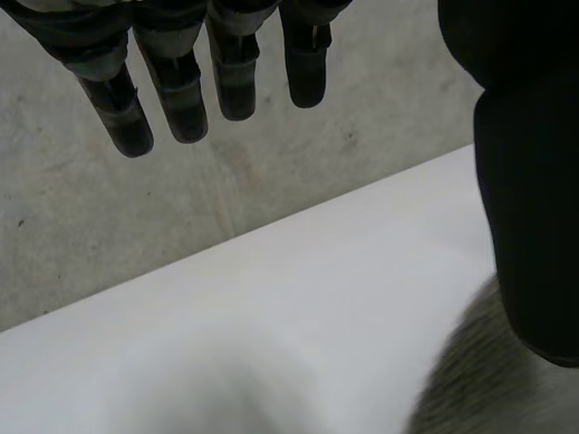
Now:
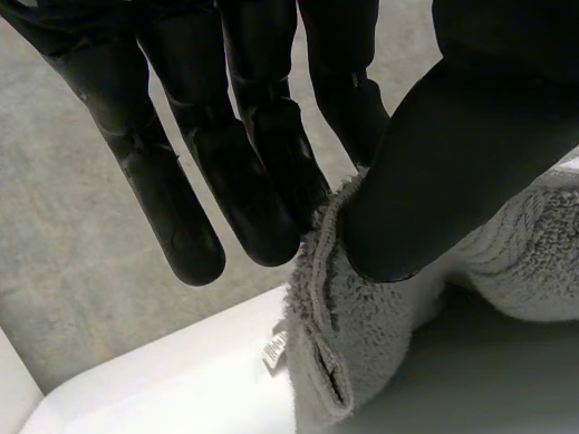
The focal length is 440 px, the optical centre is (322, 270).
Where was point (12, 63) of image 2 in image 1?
out of view
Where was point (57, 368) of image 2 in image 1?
out of view
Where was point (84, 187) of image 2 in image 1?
out of view
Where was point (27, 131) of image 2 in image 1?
out of view
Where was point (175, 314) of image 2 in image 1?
out of view
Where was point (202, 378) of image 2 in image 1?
out of view
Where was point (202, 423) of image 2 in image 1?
out of view
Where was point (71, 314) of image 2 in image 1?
out of view
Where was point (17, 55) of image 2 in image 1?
out of view
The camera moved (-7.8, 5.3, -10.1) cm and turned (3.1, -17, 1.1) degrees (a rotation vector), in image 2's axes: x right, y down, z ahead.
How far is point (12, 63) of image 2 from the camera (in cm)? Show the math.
In image 1: out of view, so can't triangulate
Depth: about 50.7 cm
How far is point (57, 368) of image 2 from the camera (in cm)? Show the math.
In image 1: out of view, so can't triangulate
Depth: about 58.3 cm
